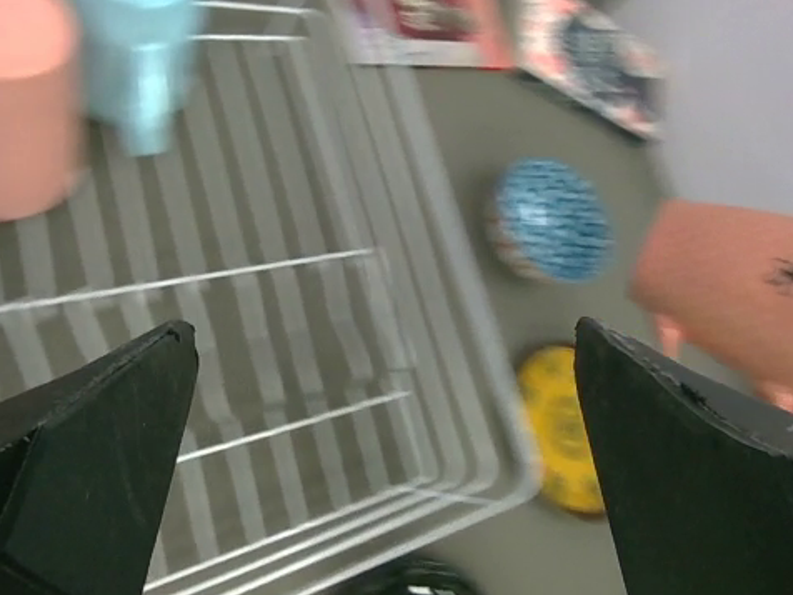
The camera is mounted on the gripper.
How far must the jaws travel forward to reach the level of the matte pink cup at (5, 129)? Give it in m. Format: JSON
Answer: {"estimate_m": 0.167}
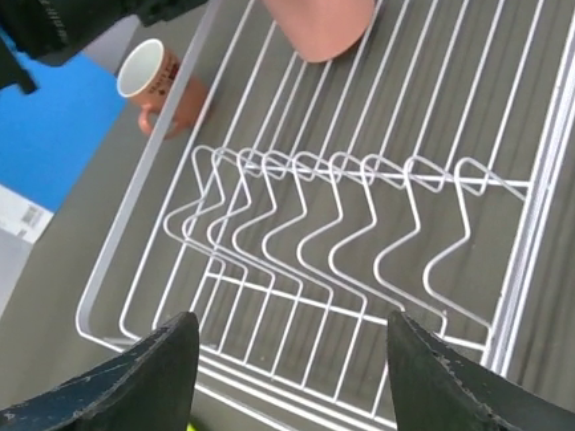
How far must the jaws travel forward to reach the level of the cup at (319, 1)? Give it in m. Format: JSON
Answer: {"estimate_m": 0.361}
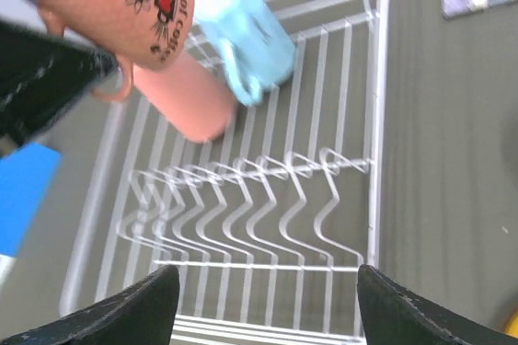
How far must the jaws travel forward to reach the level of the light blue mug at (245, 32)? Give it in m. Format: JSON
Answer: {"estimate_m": 0.322}
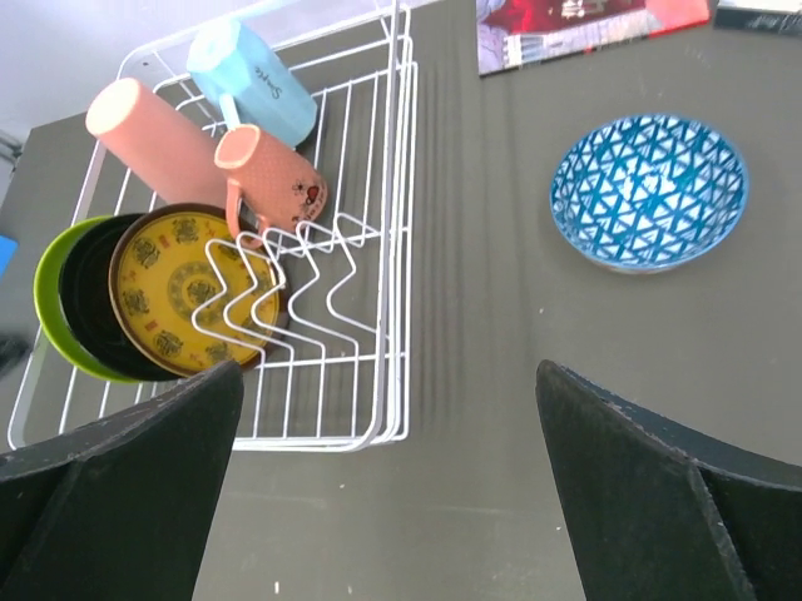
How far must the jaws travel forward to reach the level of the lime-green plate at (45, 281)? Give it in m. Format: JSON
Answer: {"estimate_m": 0.180}
